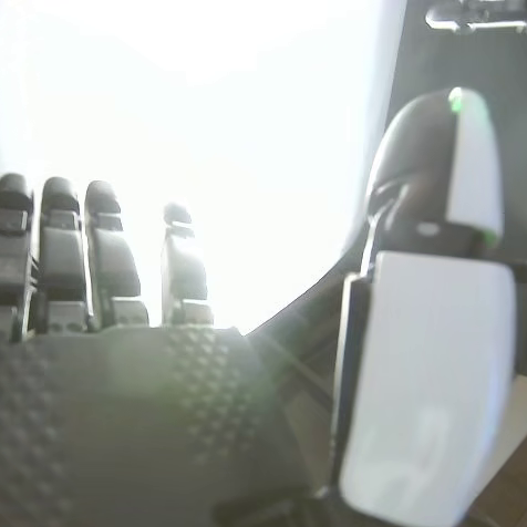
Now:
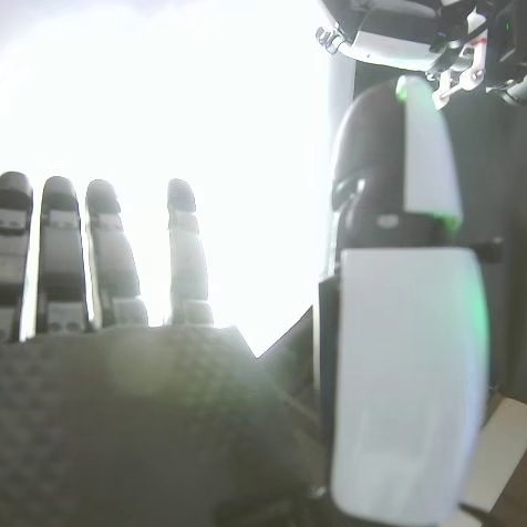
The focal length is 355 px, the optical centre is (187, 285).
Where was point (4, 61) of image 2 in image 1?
out of view
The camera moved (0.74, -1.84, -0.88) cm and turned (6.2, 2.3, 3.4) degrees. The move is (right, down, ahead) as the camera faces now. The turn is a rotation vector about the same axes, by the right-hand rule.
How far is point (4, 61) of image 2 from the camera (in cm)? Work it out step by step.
In image 1: out of view, so can't triangulate
Estimated depth ≈ 27.3 cm
